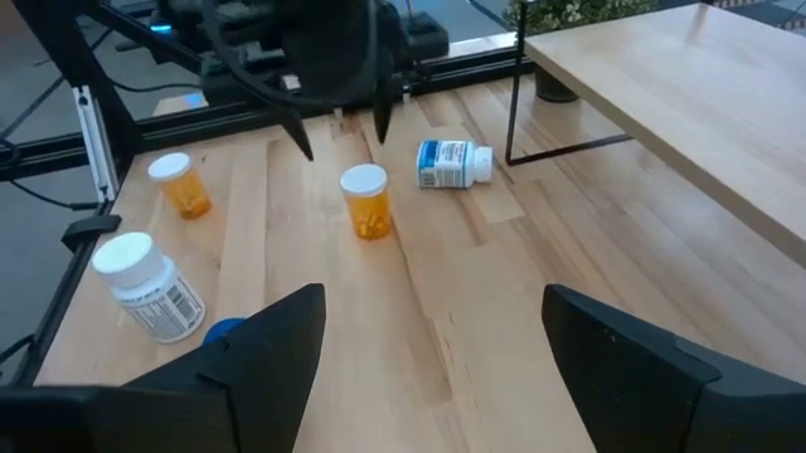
Q: Looking at this photo, what's the depth of the white bottle at 153,291, in cm?
A: ~31.5 cm
Q: What's the overall length of the white bottle at 153,291, in cm?
A: ~9.9 cm
